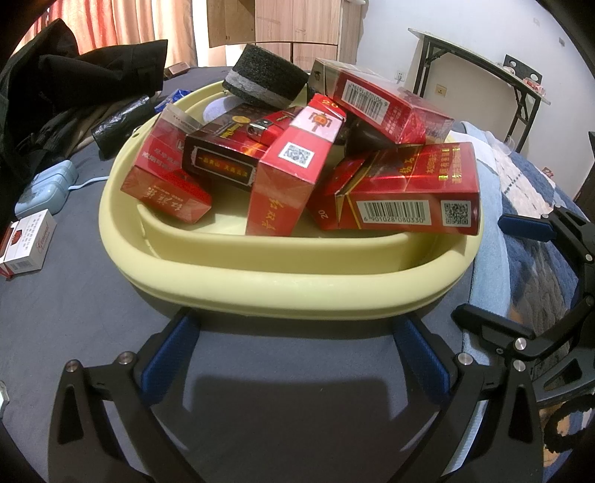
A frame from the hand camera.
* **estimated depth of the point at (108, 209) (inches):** 4
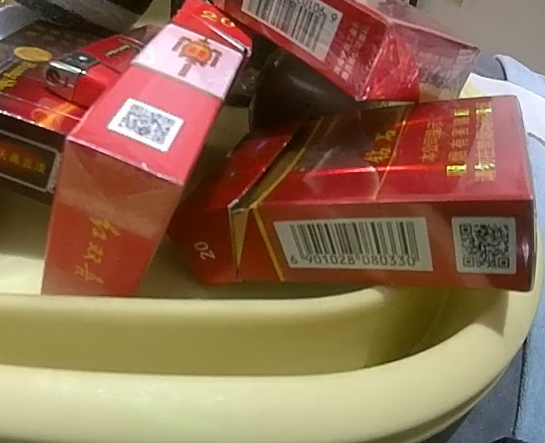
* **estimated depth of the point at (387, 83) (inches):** 4
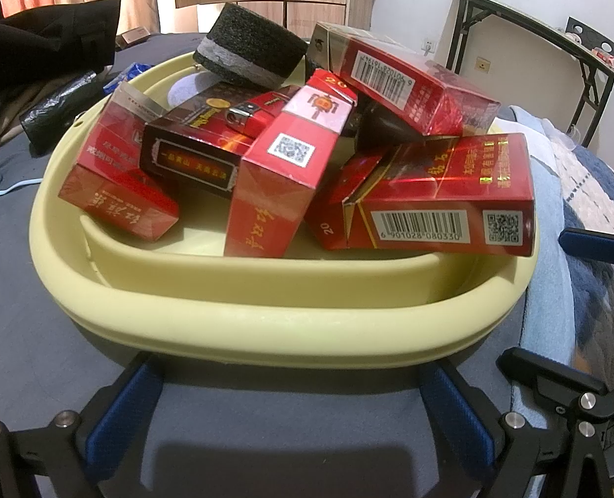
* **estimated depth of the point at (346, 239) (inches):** 5
